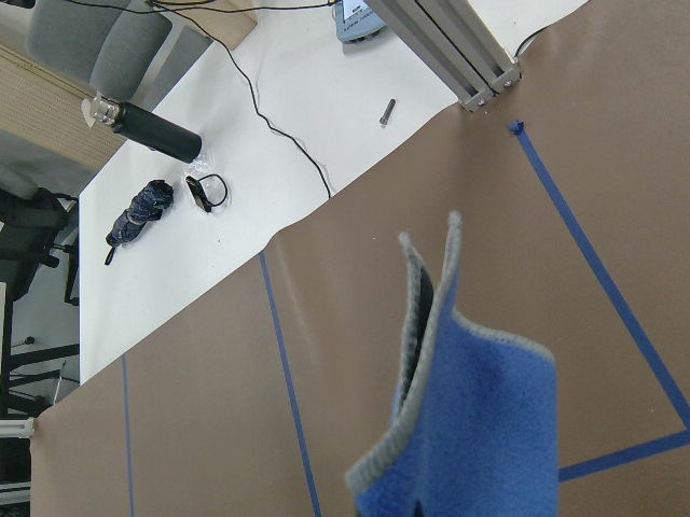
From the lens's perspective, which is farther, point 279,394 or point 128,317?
point 128,317

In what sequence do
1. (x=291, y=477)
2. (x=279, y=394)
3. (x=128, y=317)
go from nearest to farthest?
(x=291, y=477)
(x=279, y=394)
(x=128, y=317)

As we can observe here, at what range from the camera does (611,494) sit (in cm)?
40.5

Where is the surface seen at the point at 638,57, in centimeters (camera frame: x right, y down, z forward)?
(27.5, -18.8, 46.7)

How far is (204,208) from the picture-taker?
1.045 m

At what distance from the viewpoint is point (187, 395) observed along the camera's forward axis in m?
0.794

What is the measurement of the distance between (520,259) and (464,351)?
329mm

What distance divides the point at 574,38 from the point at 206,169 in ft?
2.603

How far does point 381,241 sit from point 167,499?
52.9cm

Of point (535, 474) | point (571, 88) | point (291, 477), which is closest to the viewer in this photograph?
point (535, 474)

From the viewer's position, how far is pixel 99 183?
1443 mm

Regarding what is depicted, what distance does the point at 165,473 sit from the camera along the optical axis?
78.6 centimetres

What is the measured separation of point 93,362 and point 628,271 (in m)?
1.201

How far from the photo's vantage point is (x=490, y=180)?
53.8 centimetres

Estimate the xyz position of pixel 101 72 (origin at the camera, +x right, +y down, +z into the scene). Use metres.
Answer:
(-0.980, -0.740, 1.996)

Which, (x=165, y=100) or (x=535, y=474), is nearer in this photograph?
(x=535, y=474)

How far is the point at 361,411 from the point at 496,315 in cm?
19.6

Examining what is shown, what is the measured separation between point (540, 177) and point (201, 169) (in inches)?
31.68

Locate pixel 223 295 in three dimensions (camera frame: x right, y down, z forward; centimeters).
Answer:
(-19.4, 6.1, 78.9)

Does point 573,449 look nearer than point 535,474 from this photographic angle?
No

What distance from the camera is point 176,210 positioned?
113.6 cm

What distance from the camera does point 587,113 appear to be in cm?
48.7

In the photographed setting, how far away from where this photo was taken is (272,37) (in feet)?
3.422
